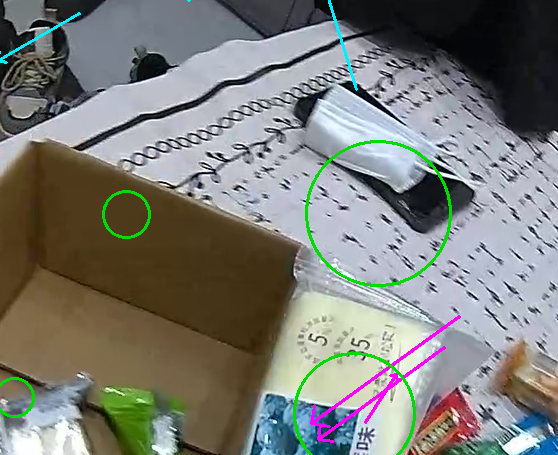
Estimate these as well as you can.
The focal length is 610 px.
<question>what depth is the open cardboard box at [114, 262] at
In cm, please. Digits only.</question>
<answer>32.0</answer>
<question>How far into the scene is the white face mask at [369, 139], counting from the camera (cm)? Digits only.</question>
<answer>44.5</answer>
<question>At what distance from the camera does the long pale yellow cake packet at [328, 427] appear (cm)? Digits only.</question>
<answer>13.5</answer>
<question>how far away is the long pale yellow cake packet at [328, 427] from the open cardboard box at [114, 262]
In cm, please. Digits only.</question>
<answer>21.3</answer>
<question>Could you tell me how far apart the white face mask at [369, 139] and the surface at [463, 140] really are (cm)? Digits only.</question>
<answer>12.8</answer>
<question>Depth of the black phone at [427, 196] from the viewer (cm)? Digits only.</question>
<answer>46.0</answer>
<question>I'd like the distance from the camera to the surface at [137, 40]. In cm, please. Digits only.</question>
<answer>128.1</answer>
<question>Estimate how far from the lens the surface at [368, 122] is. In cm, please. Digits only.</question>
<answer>44.6</answer>
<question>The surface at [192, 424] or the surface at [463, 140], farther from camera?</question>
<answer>surface at [463, 140]</answer>
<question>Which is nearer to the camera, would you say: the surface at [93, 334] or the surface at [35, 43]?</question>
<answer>surface at [93, 334]</answer>
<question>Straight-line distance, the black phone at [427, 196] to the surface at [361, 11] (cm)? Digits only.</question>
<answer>23.2</answer>
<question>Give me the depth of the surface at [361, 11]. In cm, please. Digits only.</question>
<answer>58.5</answer>
